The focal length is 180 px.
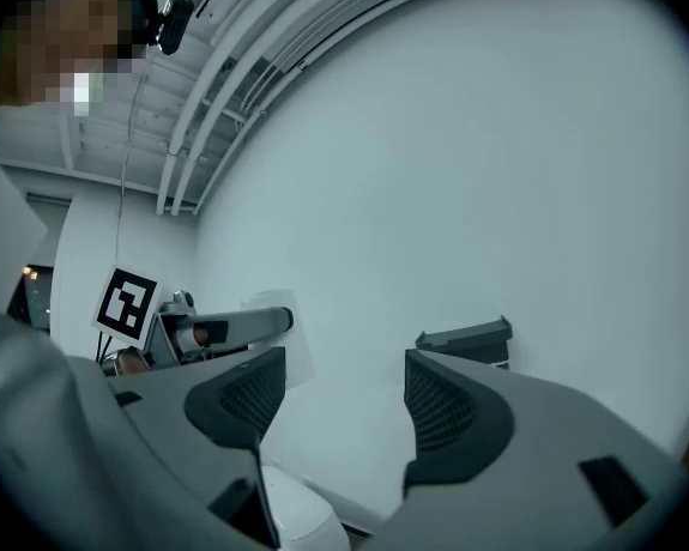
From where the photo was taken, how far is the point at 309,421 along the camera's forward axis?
2.014 ft

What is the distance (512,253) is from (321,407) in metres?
0.736

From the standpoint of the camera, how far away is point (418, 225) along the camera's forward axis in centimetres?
42.3

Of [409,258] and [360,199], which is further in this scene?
[360,199]

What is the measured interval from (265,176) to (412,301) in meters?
0.982

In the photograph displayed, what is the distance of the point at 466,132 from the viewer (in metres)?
0.338

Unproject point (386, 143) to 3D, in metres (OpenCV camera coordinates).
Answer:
(0.131, -0.413, 0.473)

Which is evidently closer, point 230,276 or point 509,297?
point 509,297

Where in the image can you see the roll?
(283,340)

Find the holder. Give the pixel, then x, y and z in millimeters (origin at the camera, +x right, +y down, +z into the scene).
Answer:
[465,339], at (206, 114, 271)

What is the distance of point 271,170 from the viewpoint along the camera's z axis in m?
0.853

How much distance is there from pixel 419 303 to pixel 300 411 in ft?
2.130

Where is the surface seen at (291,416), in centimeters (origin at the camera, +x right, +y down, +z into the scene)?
(-22.9, 61.5, 67.5)

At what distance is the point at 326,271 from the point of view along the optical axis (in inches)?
23.09

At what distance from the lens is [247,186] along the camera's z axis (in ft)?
3.361

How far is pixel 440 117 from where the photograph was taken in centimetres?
37.4

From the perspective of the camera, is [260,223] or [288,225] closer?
[288,225]

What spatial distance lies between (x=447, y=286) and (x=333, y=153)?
23.62 inches

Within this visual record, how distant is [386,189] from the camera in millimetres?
474
